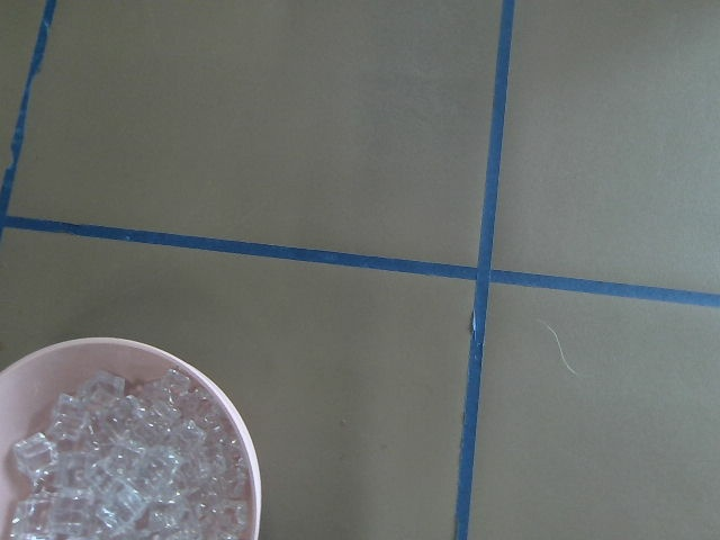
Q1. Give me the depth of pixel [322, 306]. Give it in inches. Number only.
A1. 16.2

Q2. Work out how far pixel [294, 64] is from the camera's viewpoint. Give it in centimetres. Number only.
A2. 44.2

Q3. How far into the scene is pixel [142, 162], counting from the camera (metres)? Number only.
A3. 0.436

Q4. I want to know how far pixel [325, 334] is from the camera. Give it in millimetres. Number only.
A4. 407

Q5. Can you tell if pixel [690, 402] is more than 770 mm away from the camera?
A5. No.

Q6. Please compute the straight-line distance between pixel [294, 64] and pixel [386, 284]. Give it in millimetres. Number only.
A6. 203

